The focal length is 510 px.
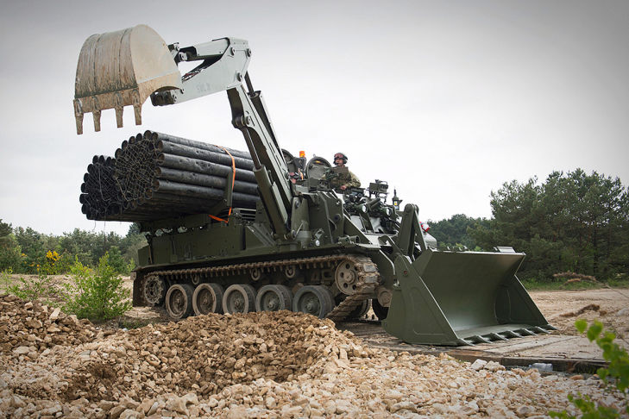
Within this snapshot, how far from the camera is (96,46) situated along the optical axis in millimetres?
6035

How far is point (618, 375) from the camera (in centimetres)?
203

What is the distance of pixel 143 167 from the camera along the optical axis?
9984mm

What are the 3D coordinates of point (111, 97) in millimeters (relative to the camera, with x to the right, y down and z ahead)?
(-2349, -1294, 5855)

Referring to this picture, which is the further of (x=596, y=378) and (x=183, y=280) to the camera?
(x=183, y=280)

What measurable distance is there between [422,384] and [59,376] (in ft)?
11.9

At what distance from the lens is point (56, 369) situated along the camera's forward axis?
5438 millimetres

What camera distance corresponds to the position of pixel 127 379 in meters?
5.41

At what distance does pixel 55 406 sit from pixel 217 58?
6149mm

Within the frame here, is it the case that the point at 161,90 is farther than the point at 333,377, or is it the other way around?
the point at 161,90

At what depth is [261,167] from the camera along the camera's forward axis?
937 centimetres

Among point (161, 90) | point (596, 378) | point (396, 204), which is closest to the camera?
point (596, 378)

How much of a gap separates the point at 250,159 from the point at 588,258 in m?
15.6

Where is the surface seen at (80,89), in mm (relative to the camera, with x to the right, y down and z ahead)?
(-2804, -1444, 6062)

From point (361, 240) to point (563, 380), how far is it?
4.65 metres

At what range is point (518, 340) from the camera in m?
6.75

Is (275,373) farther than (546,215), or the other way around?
(546,215)

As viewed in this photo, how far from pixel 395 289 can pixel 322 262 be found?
221cm

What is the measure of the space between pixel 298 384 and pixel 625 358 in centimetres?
317

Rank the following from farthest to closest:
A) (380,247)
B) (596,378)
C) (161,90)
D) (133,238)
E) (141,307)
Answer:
(133,238), (141,307), (380,247), (161,90), (596,378)

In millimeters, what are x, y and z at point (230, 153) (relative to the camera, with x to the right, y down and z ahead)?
(-1918, -1295, 11586)

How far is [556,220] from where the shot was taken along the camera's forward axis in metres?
21.4

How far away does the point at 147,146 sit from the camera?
9898 mm
